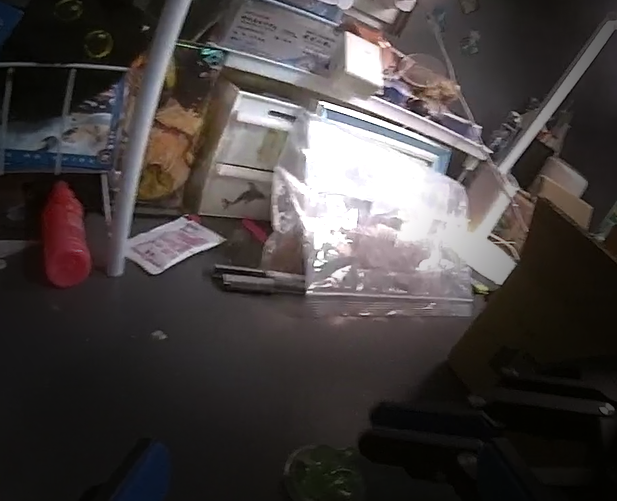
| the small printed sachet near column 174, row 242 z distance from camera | 33 cm. |
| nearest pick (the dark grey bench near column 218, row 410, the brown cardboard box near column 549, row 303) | The dark grey bench. |
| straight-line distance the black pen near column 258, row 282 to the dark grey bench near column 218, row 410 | 12 cm. |
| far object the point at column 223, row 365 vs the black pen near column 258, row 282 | The black pen near column 258, row 282. |
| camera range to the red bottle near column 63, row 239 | 24 cm. |
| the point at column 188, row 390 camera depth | 22 cm. |
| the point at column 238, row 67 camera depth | 33 cm. |
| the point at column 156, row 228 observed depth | 34 cm. |
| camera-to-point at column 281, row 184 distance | 34 cm. |
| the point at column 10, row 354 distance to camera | 18 cm. |
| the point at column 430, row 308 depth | 39 cm. |
